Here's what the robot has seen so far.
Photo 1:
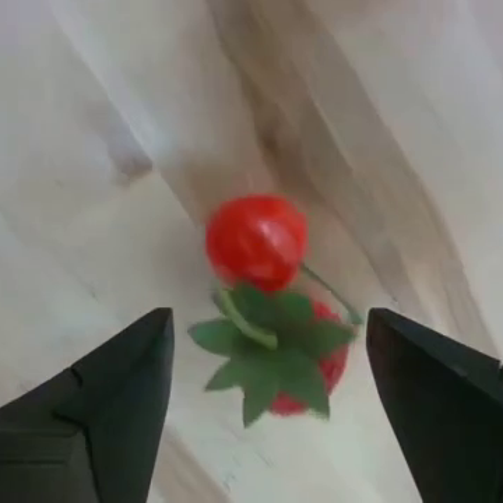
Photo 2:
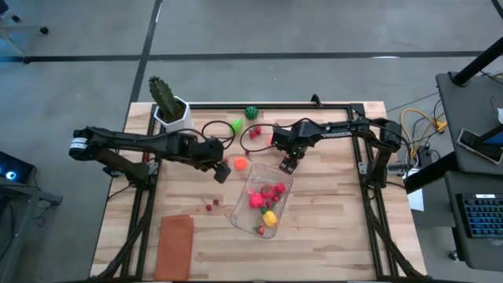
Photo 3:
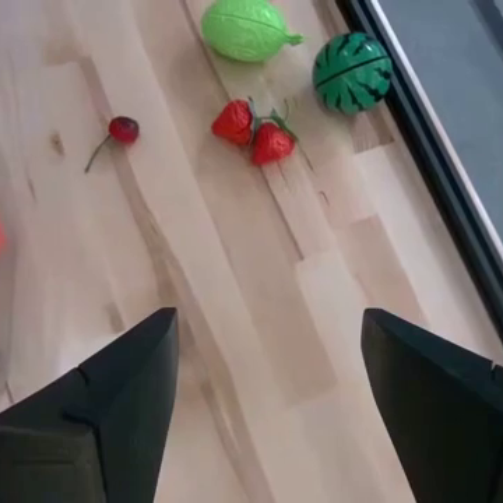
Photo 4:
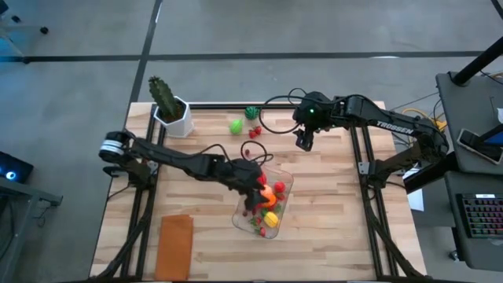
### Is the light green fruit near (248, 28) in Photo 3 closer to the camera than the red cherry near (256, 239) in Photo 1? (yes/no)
no

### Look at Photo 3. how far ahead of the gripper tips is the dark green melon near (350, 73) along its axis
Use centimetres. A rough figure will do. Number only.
27

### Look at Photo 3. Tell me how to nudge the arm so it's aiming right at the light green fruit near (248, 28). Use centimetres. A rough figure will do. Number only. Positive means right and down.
+0, -9

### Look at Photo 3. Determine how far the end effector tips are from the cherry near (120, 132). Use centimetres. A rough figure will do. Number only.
28

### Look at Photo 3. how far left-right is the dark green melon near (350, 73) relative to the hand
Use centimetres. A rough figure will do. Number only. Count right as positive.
+7

